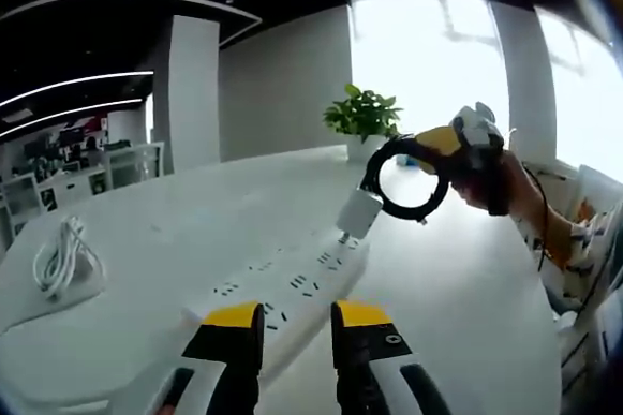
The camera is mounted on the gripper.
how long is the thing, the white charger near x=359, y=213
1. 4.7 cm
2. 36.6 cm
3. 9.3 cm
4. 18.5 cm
1
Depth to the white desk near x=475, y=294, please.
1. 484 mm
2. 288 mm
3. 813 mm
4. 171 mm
4
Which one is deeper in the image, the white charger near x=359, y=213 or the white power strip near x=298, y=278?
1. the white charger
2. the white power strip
1
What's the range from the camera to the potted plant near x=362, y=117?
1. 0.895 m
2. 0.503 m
1
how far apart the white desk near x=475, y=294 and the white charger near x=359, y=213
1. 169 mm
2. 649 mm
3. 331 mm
1
